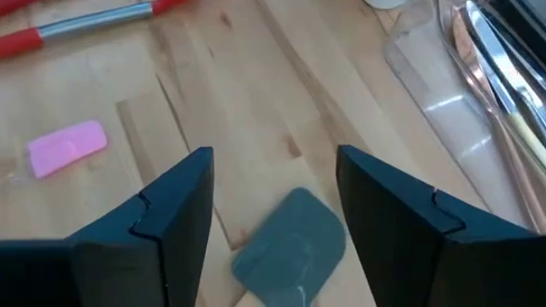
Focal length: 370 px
Is the grey spatula at [291, 247] within a radius of 31 centimetres around the gripper fingertips? Yep.
